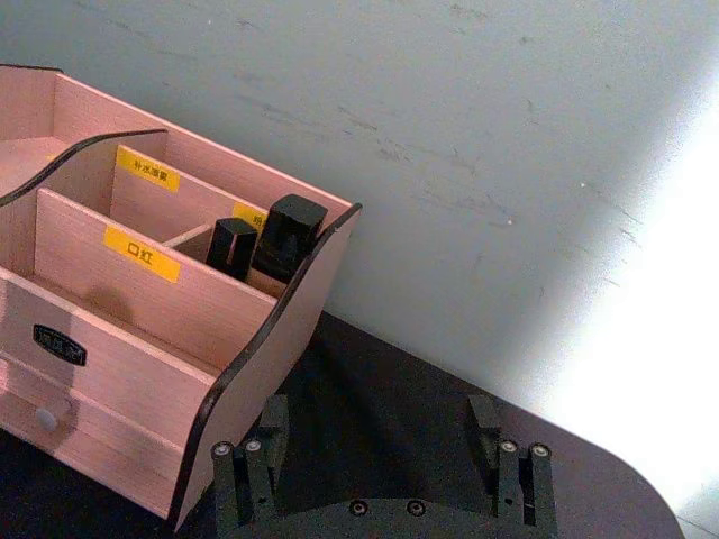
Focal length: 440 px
In camera coordinates, the point at (153, 247) has a depth of 24.7 centimeters.
In this image, the depth of the point at (492, 82) is roughly 34.7 centimeters.
The point at (515, 329) sits 41.3 centimeters from the camera.
The distance between the lens and the point at (371, 455) is 30.6 centimeters.
The distance between the lens and the point at (176, 139) is 34.5 centimeters.
Comparing the point at (647, 280) and the point at (196, 236), the smaller distance from the camera belongs to the point at (196, 236).
Going straight from the point at (176, 139) to the point at (492, 82) covers 25.2 centimeters.
